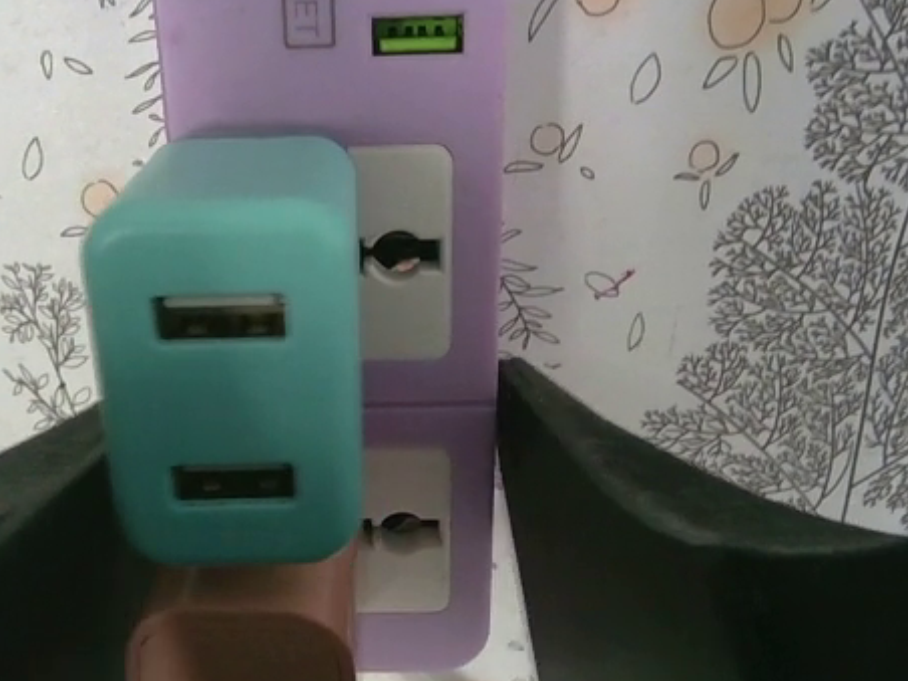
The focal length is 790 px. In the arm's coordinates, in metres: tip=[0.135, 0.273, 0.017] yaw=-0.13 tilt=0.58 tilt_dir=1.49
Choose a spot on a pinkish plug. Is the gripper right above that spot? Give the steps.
Pinkish plug: at (252, 665)
Going straight down, the gripper lands at: (344, 371)
Error right in the image: about -0.008 m
Error up in the image: about -0.008 m
Image right, in the arm's axes = (cos(yaw), sin(yaw)) = (cos(-0.13), sin(-0.13)) = (0.992, -0.130)
Image up, in the arm's axes = (-sin(yaw), cos(yaw)) = (0.130, 0.992)
Move = error right * image right + error up * image up = -0.008 * (0.992, -0.130) + (-0.008) * (0.130, 0.992) = (-0.009, -0.007) m
Target = tip + move = (0.135, 0.273) + (-0.009, -0.007) = (0.126, 0.266) m
Length of the move = sqrt((-0.009)^2 + (-0.007)^2) = 0.011 m
Lined up (within 0.02 m)? 0.011 < 0.02, so yes
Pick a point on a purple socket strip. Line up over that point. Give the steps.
Purple socket strip: at (320, 93)
Going straight down, the gripper lands at: (344, 371)
Error right in the image: about -0.002 m
Error up in the image: about 0.053 m
Image right, in the arm's axes = (cos(yaw), sin(yaw)) = (cos(-0.13), sin(-0.13)) = (0.992, -0.130)
Image up, in the arm's axes = (-sin(yaw), cos(yaw)) = (0.130, 0.992)
Move = error right * image right + error up * image up = -0.002 * (0.992, -0.130) + 0.053 * (0.130, 0.992) = (0.005, 0.053) m
Target = tip + move = (0.135, 0.273) + (0.005, 0.053) = (0.140, 0.326) m
Length of the move = sqrt(0.005^2 + 0.053^2) = 0.053 m
Already lined up (within 0.02 m)? 0.053 >= 0.02, so no
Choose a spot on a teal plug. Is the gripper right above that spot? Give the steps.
Teal plug: at (234, 356)
Going straight down, the gripper lands at: (344, 371)
Error right in the image: about -0.007 m
Error up in the image: about 0.032 m
Image right, in the arm's axes = (cos(yaw), sin(yaw)) = (cos(-0.13), sin(-0.13)) = (0.992, -0.130)
Image up, in the arm's axes = (-sin(yaw), cos(yaw)) = (0.130, 0.992)
Move = error right * image right + error up * image up = -0.007 * (0.992, -0.130) + 0.032 * (0.130, 0.992) = (-0.003, 0.033) m
Target = tip + move = (0.135, 0.273) + (-0.003, 0.033) = (0.132, 0.306) m
Length of the move = sqrt((-0.003)^2 + 0.033^2) = 0.033 m
Lined up (within 0.02 m)? 0.033 >= 0.02, so no
